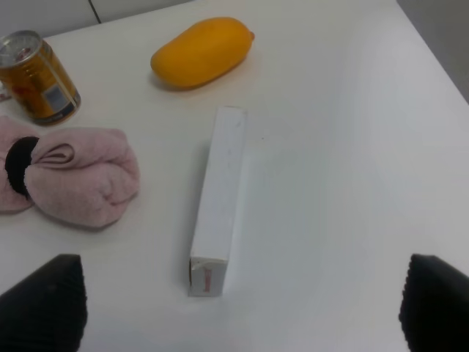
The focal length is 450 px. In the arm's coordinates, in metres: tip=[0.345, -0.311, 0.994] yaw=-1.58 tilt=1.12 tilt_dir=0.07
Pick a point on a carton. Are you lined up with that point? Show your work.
Carton: at (220, 193)
Going straight down, the gripper lands: below the image
Error right in the image ≈ -0.036 m
Error up in the image ≈ 0.171 m
Image right, in the arm's axes = (cos(yaw), sin(yaw)) = (cos(-1.58), sin(-1.58)) = (-0.009, -1.000)
Image up, in the arm's axes = (-sin(yaw), cos(yaw)) = (1.000, -0.009)
Move = error right × image right + error up × image up = -0.036 × (-0.009, -1.000) + 0.171 × (1.000, -0.009) = (0.171, 0.034) m
Target = tip + move = (0.345, -0.311) + (0.171, 0.034) = (0.516, -0.277) m
Length of the move = √(0.171² + 0.034²) = 0.174 m
Lined up (within 0.02 m)? 0.174 ≥ 0.02, so no
